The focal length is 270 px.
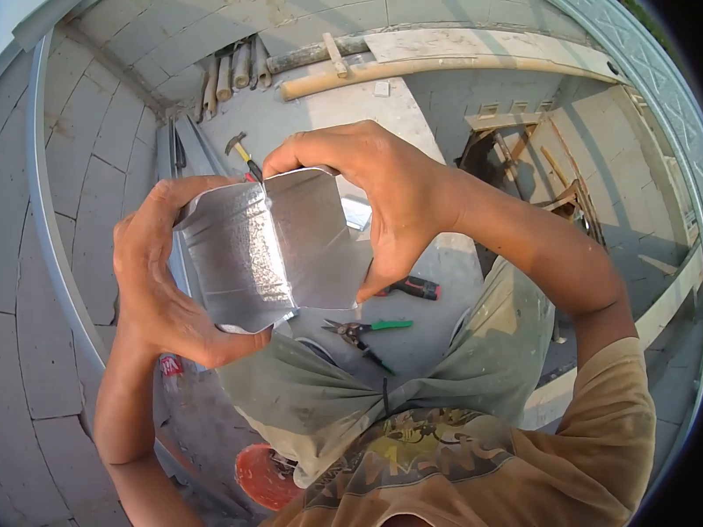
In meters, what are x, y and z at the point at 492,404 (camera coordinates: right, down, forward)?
(0.219, 0.209, 0.325)

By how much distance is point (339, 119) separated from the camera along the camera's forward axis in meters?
0.811

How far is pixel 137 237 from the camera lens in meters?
0.096

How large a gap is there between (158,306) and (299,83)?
0.989 metres

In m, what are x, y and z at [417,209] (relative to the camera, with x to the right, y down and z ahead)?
(0.037, -0.030, 0.145)

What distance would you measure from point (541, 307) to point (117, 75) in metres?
1.529

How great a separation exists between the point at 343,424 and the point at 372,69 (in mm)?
1055

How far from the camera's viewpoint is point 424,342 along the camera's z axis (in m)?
0.673

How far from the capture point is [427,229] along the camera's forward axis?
0.161 meters

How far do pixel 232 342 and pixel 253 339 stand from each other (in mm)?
13

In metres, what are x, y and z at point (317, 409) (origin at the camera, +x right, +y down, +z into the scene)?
(-0.043, 0.212, 0.348)

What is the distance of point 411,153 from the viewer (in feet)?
0.452

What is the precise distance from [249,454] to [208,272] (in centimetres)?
67.2

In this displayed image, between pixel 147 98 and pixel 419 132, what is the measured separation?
48.19 inches

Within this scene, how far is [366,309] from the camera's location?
2.360ft

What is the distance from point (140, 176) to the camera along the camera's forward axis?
0.810 m

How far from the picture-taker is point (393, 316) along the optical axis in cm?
70.4

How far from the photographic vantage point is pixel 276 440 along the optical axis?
0.340m
